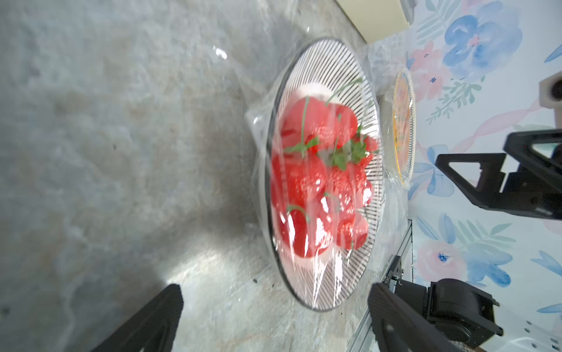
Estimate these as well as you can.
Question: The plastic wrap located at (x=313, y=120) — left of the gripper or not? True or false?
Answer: False

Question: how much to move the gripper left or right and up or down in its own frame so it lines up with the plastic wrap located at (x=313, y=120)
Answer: Right: 2.5 cm / up: 6.0 cm

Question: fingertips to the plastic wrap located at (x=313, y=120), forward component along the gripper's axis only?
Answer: Roughly 7.7 cm

